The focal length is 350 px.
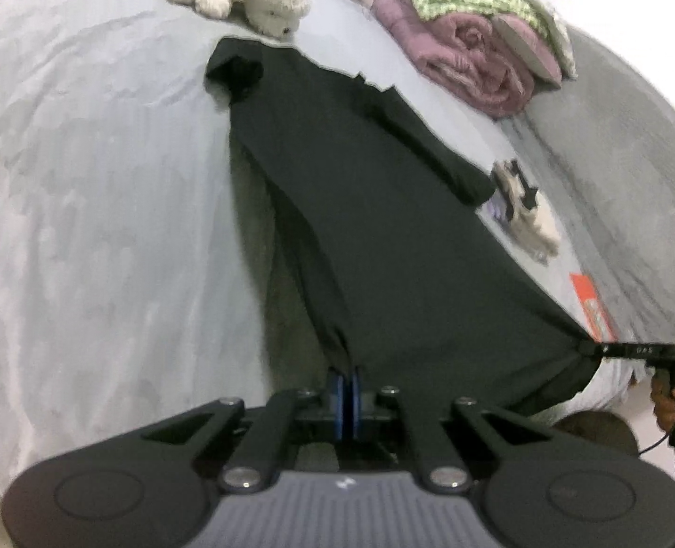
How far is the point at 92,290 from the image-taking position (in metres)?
0.178

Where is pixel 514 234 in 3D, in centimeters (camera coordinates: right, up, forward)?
(35.1, 8.2, 63.5)

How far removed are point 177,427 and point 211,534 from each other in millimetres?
41

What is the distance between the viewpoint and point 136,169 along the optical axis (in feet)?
0.783

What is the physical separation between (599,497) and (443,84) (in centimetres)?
121.2

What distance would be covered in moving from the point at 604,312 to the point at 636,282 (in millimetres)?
146

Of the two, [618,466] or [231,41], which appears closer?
[618,466]

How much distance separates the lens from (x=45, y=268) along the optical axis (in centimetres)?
16.4

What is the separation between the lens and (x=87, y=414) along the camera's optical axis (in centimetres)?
14.3

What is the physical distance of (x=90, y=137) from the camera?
0.224 meters

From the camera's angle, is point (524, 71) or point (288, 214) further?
point (524, 71)

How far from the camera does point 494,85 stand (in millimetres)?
1043

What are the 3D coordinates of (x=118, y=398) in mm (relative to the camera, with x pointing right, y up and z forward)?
(-123, -67, 159)

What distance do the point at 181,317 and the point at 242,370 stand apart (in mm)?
52

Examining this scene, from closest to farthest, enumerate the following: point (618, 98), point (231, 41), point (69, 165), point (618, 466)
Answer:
point (618, 466), point (69, 165), point (231, 41), point (618, 98)

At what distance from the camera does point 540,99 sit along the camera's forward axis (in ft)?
3.465

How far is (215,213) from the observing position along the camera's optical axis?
0.265 metres

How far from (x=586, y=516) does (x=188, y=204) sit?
284mm

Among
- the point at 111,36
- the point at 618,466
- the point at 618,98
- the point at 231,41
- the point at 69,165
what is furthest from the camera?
the point at 618,98

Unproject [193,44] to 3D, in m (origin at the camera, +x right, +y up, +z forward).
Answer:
(-0.198, 0.316, 0.376)

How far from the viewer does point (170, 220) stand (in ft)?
0.776

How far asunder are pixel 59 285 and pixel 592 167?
128.7 centimetres

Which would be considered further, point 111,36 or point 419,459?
point 111,36
